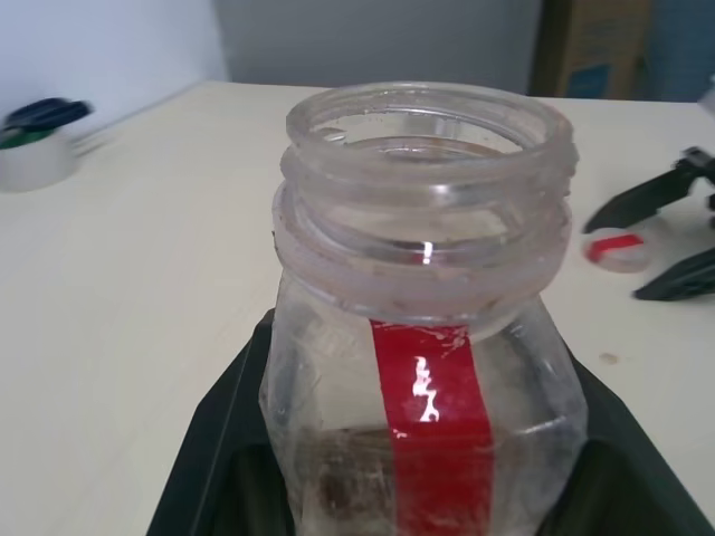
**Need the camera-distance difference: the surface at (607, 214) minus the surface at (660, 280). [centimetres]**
5 centimetres

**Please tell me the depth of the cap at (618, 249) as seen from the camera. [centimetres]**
30 centimetres

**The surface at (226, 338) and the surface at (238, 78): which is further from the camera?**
the surface at (238, 78)

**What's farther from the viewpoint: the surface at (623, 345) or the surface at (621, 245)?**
the surface at (621, 245)

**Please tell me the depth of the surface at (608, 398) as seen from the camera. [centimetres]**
7 centimetres

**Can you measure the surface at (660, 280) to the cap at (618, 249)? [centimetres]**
4 centimetres

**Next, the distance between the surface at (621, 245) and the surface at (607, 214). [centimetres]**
3 centimetres

